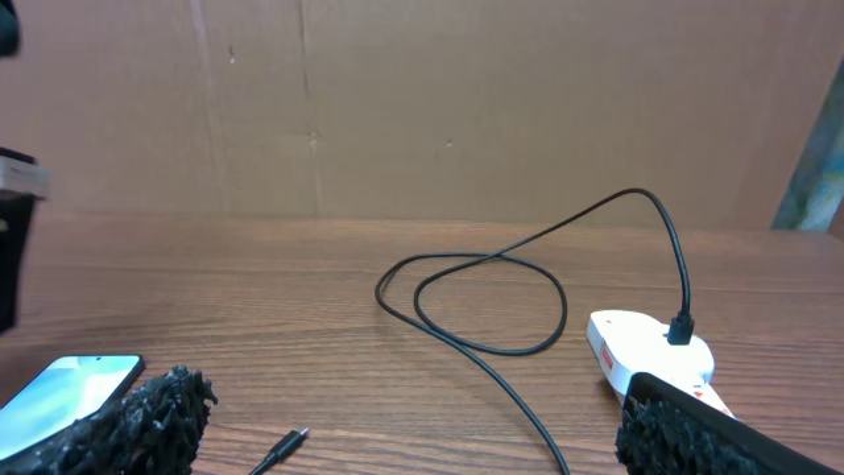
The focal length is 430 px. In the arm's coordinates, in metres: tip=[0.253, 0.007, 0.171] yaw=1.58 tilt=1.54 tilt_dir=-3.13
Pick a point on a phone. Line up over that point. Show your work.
Phone: at (83, 380)
Going straight down, the gripper lands: below the picture
Error right in the picture ≈ -0.264 m
Error up in the picture ≈ 0.178 m
Picture right, in the arm's axes = (cos(yaw), sin(yaw)) = (cos(1.58), sin(1.58)) = (-0.009, 1.000)
Picture up, in the arm's axes = (-sin(yaw), cos(yaw)) = (-1.000, -0.009)
Move = error right × picture right + error up × picture up = -0.264 × (-0.009, 1.000) + 0.178 × (-1.000, -0.009) = (-0.176, -0.266) m
Goal = tip + move = (0.253, 0.007) + (-0.176, -0.266) = (0.077, -0.259) m
Length of the move = √((-0.176)² + (-0.266)²) = 0.319 m
Lined up before moving (within 0.02 m)? 0.319 ≥ 0.02, so no
